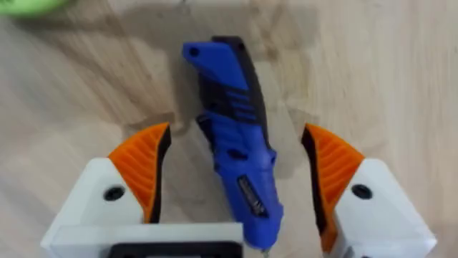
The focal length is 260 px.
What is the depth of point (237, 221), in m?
0.24
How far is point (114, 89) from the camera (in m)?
0.21
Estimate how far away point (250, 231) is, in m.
0.23
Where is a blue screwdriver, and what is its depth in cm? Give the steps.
Location: (232, 136)
Opposite edges: (211, 151), (268, 137)
Span in pixels = sqrt((268 - 211)^2 + (151 - 137)^2) = 59 px
Physical span ≈ 4.7 cm
Distance from the camera = focal length * physical span / span in pixels = 260 * 4.7 / 59 = 20.7 cm
